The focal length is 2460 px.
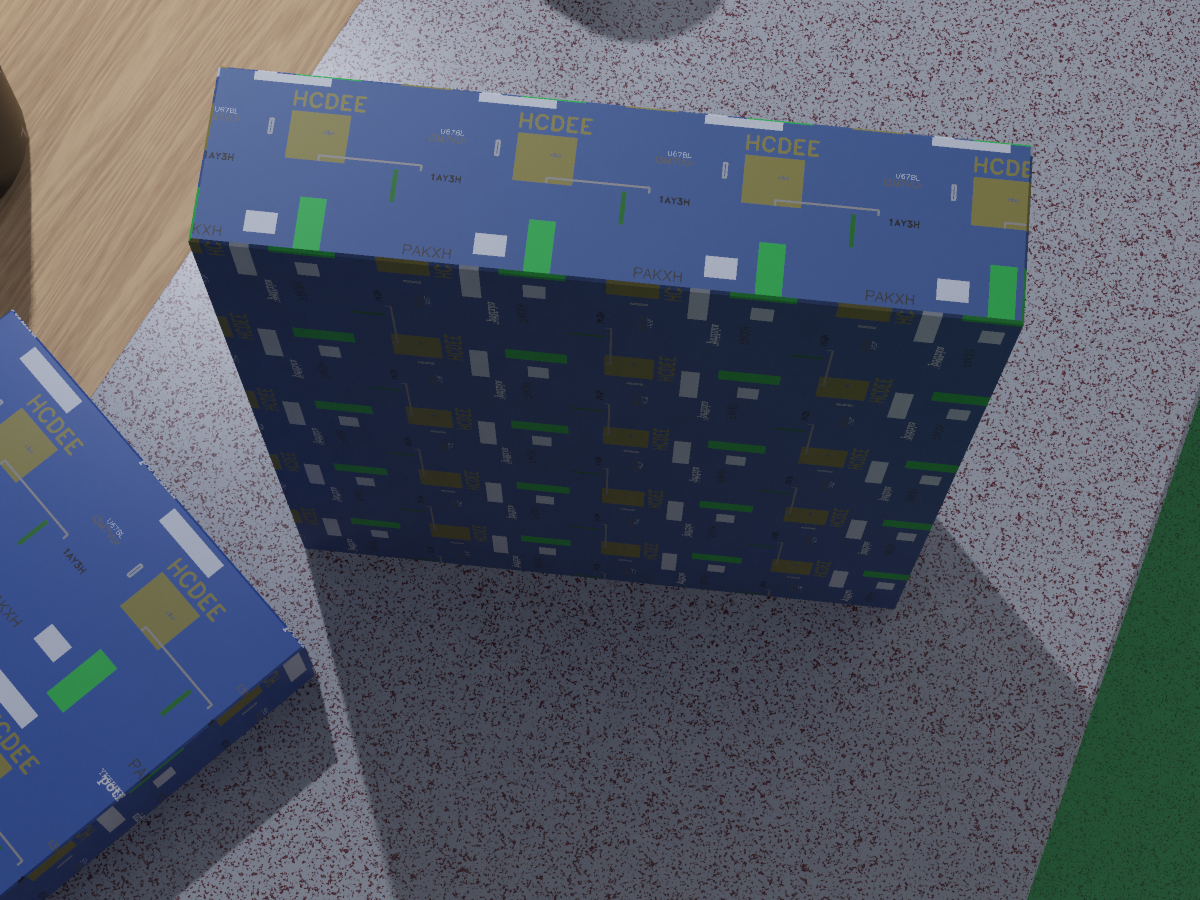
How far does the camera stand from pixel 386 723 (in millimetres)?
897

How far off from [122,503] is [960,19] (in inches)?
15.21

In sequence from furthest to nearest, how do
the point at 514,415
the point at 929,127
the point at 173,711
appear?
the point at 929,127 > the point at 173,711 > the point at 514,415

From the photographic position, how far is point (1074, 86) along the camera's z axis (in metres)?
0.982

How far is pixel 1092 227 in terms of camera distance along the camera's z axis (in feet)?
3.157

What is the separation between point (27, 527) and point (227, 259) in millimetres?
255

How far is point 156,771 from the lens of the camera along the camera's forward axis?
0.851 m

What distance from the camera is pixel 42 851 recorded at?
0.840m

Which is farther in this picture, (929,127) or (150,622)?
(929,127)

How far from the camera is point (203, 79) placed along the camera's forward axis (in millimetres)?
981

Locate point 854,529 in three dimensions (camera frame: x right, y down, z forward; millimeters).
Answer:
(85, 27, 824)

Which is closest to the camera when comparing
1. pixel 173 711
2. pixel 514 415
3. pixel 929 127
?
pixel 514 415

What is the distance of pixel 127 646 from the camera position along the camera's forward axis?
863 mm

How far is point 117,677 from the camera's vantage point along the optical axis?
0.859m

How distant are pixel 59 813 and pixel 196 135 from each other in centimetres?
28.1

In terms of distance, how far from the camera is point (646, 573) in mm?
901

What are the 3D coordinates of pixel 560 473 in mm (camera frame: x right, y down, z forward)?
(-13, 8, 801)

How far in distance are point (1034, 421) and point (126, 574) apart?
344 mm

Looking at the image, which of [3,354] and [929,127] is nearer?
[3,354]

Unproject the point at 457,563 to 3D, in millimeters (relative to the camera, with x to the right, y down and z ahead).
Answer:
(-53, 42, 915)

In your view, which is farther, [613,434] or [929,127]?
[929,127]

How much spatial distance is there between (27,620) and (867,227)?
1.204ft

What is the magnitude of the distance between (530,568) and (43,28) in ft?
0.986
